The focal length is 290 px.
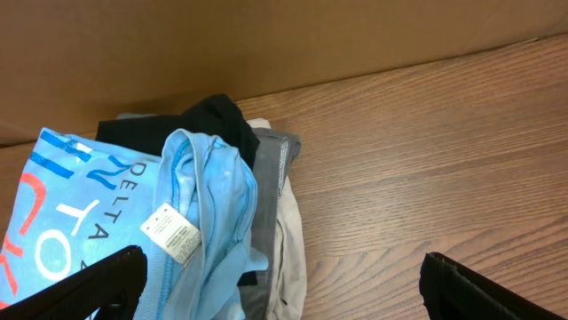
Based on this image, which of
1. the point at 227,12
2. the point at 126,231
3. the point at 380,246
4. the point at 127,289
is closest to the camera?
the point at 127,289

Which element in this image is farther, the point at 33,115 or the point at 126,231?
the point at 33,115

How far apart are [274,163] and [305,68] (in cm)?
16.4

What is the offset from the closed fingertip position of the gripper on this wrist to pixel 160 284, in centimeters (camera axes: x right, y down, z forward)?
(-9.1, 5.7, 11.4)

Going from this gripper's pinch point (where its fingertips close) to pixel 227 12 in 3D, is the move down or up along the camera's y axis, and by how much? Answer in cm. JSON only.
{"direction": "up", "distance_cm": 18.1}

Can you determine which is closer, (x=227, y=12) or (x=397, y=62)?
(x=227, y=12)

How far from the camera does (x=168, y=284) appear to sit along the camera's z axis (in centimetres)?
21.1

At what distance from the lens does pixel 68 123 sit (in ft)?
1.386

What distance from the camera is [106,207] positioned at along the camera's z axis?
0.233 meters

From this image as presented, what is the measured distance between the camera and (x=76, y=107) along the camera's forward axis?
387mm

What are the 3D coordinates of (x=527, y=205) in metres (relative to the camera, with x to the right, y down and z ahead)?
(0.323, 0.060, 0.380)

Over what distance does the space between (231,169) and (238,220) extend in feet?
0.144

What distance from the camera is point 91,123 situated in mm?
434

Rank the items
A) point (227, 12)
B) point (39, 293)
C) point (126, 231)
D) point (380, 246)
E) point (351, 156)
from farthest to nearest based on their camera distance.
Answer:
point (351, 156) → point (380, 246) → point (227, 12) → point (126, 231) → point (39, 293)

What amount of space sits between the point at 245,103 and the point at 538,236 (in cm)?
44.1

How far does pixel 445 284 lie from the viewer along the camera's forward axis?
8.2cm

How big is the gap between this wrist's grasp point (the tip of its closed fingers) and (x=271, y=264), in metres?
0.223

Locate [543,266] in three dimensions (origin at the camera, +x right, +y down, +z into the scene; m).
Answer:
(0.325, 0.132, 0.359)

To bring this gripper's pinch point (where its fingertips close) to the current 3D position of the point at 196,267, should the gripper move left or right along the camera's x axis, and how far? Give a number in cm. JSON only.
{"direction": "left", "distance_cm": 6.4}

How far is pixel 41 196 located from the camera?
9.47 inches

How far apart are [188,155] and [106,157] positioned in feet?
0.282

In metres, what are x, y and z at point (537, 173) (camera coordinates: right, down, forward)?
(0.345, 0.018, 0.390)

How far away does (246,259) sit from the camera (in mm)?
229

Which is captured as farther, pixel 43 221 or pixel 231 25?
pixel 231 25

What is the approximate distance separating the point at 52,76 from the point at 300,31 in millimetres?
287

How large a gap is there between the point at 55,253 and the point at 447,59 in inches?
21.39

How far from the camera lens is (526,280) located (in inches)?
14.01
